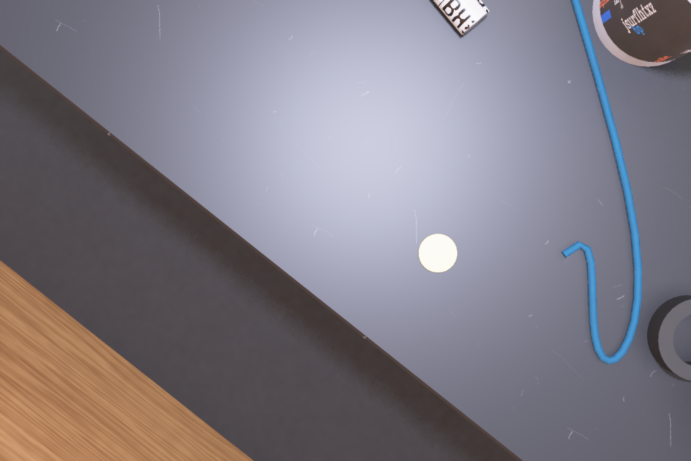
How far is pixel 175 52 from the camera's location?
52.3 cm

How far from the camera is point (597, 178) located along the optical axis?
52.5cm

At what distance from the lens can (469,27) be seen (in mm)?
504

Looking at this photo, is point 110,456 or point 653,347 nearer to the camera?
point 653,347

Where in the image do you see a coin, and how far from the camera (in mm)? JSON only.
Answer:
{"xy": [437, 253], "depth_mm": 524}

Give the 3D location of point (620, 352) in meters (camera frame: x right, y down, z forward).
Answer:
(0.166, 0.074, 0.522)

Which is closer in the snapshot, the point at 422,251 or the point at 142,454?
the point at 422,251

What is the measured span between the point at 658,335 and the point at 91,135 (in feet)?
3.063

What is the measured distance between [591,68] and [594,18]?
30mm

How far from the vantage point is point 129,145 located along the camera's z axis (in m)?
0.524

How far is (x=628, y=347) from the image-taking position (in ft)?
1.716

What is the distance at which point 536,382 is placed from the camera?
0.527m

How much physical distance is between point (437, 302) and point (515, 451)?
0.103 meters

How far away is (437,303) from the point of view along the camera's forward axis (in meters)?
0.526

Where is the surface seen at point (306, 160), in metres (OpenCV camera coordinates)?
(-0.023, -0.042, 0.525)

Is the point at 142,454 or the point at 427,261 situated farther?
the point at 142,454

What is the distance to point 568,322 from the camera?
527mm

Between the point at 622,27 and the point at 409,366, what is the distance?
232mm
